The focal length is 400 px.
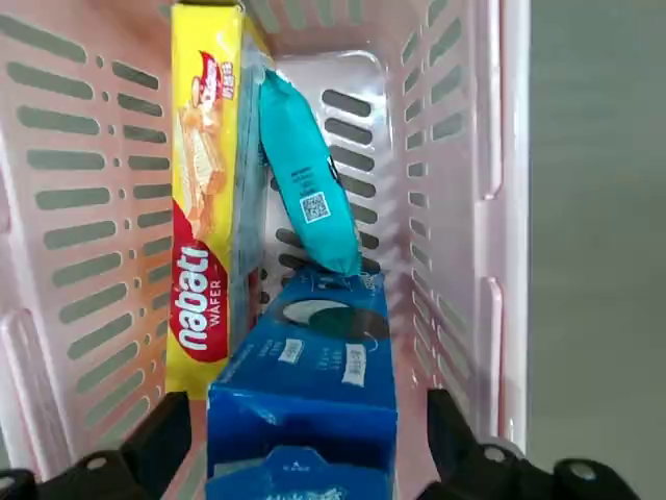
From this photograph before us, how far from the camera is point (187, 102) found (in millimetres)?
182

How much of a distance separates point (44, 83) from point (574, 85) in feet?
0.981

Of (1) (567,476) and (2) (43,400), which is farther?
(2) (43,400)

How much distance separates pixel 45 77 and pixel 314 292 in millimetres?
158

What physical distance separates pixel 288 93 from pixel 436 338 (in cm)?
15.7

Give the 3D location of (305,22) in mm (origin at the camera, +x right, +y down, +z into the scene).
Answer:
(-17, -135, 236)

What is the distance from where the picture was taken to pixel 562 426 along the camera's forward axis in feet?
1.016

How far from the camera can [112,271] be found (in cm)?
20.6

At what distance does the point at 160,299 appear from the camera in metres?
0.249

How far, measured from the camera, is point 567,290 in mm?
289

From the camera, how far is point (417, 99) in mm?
215

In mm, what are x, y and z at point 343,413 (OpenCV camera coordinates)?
(3, 48, 119)

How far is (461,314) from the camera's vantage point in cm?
17.1

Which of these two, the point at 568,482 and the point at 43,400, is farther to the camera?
the point at 43,400

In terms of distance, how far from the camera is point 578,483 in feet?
0.277

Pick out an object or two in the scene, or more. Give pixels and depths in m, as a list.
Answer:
- blue packet (306, 384): 0.128 m
- long yellow packet (204, 189): 0.189 m
- small teal packet (306, 197): 0.237 m

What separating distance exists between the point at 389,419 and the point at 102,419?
5.92 inches

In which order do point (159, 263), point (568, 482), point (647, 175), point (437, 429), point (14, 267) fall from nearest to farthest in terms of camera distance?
point (568, 482) → point (437, 429) → point (14, 267) → point (159, 263) → point (647, 175)
